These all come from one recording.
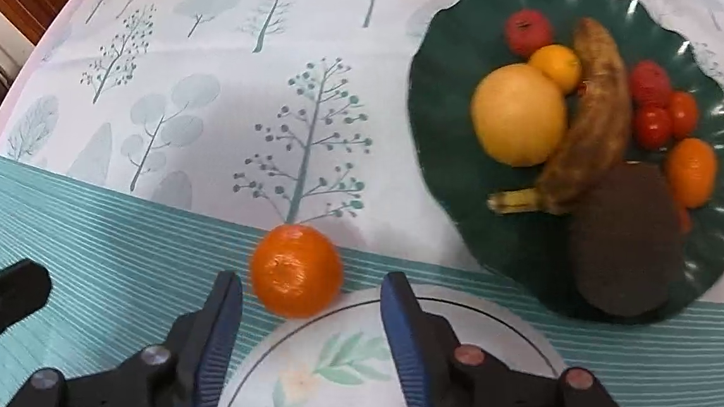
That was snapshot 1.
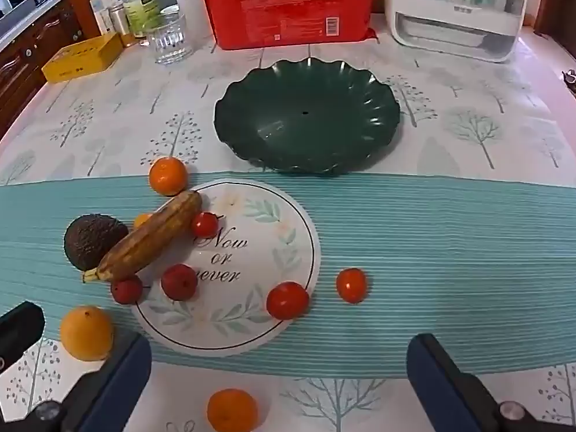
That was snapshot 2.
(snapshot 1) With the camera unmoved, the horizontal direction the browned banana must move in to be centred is left.
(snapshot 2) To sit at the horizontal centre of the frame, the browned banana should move right.
